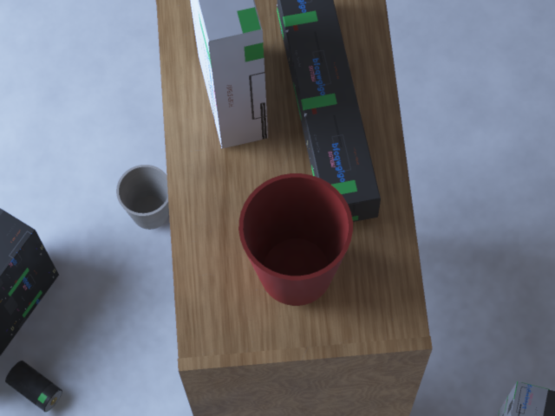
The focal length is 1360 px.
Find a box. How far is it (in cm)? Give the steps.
Location: (329, 102)
Edge pixels: (300, 115), (357, 101)
Size in pixels = √((357 - 300)² + (115 - 101)²) = 59 px
True size ≈ 4.4 cm
Distance = focal length · true size / size in pixels = 1360 · 4.4 / 59 = 101.4 cm
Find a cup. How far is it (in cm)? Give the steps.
Location: (296, 236)
Edge pixels: (264, 287), (320, 178)
Size in pixels = √((320 - 264)² + (287 - 178)²) = 123 px
True size ≈ 9.1 cm
Distance = focal length · true size / size in pixels = 1360 · 9.1 / 123 = 100.6 cm
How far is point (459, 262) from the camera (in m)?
1.69
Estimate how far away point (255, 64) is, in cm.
93.8
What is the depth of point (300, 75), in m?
1.03
